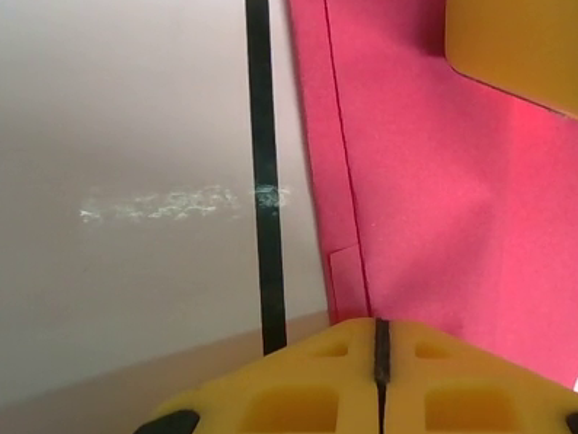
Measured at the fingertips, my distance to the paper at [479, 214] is 3.2 centimeters.
